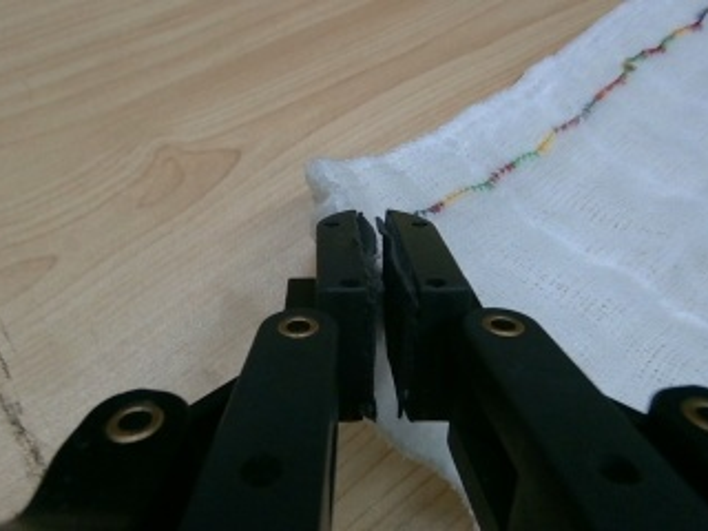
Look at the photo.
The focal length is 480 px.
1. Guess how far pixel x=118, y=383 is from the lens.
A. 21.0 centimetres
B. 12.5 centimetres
B
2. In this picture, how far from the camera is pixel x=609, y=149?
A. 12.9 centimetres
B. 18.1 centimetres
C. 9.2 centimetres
B
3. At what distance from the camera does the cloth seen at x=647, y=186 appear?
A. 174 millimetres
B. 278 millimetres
A
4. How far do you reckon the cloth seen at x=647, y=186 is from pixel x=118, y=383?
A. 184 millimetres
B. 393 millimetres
A
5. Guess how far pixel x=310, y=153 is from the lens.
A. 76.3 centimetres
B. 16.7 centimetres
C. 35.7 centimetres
B
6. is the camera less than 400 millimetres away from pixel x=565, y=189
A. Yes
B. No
A
